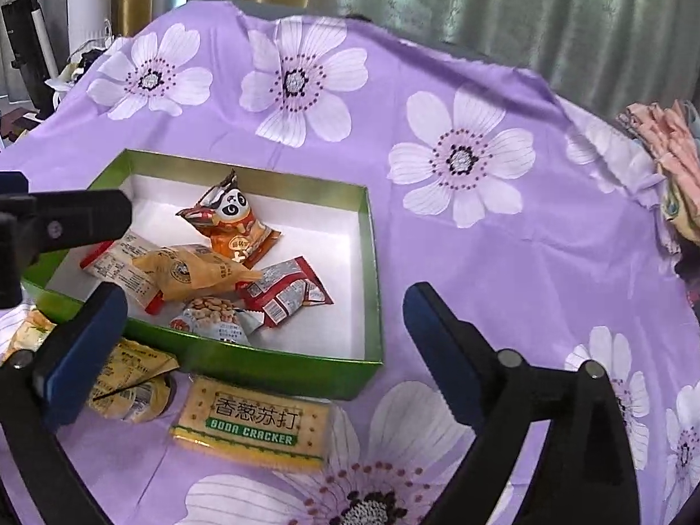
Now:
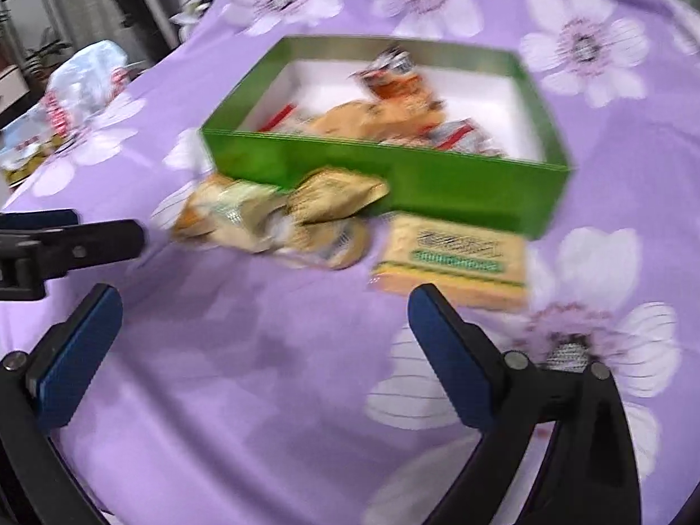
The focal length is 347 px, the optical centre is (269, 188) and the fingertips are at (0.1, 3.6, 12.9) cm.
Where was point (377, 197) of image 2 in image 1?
[173, 367]
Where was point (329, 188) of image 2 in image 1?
[123, 362]
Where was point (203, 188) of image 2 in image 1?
[25, 328]
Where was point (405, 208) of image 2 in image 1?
[206, 373]
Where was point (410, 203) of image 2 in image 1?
[210, 370]
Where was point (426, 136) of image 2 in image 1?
[241, 293]
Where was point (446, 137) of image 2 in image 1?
[267, 287]
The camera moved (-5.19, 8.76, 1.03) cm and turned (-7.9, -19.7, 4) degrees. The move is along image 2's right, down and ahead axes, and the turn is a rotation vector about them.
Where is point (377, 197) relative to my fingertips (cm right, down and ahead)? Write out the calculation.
Match in image 1: (173, 367)
Lens distortion: too large to triangulate
Depth ≈ 22.1 cm
Right of the camera ≈ 7.1 cm
Down from the camera ≈ 0.6 cm
Offset = (right, down, depth) − fingertips = (7.1, 0.6, 22.1) − (0.1, 3.6, 12.9) = (7.0, -3.0, 9.2) cm
Between the fingers? no
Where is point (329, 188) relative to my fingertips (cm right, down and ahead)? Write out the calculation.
Match in image 1: (123, 362)
Lens distortion: too large to triangulate
Depth ≈ 21.1 cm
Right of the camera = (x − centre x) × depth ÷ focal length = (329 − 269) × 21.1 ÷ 347 = 3.6 cm
Down from the camera = (y − centre y) × depth ÷ focal length = (188 − 188) × 21.1 ÷ 347 = 0.0 cm
Offset = (right, down, depth) − fingertips = (3.6, 0.0, 21.1) − (0.1, 3.6, 12.9) = (3.5, -3.6, 8.2) cm
Between the fingers? no
